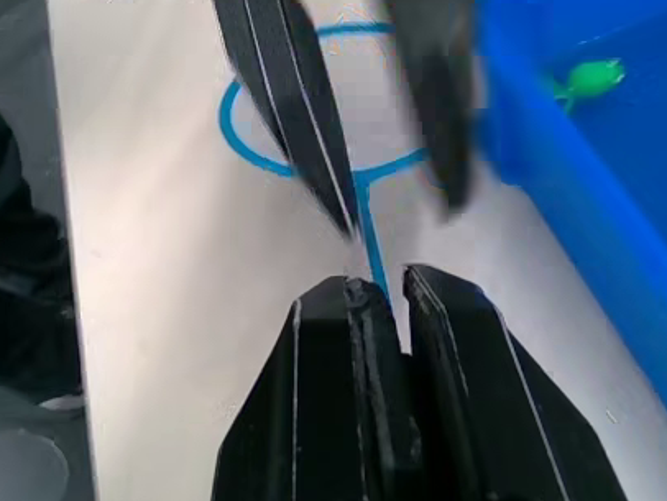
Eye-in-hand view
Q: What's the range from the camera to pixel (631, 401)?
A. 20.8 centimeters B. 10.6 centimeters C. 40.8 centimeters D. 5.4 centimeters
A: A.
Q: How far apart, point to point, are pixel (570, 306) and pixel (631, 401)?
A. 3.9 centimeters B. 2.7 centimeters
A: A.
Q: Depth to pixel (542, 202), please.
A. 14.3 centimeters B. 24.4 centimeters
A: B.
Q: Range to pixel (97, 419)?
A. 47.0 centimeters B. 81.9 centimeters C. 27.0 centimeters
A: C.
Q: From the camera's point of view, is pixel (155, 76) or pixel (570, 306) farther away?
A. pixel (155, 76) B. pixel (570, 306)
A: A.
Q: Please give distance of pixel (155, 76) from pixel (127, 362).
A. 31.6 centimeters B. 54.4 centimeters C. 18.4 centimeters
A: C.
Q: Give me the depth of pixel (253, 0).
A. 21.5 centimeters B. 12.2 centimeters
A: B.
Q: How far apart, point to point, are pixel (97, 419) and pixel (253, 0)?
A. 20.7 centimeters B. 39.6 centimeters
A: A.
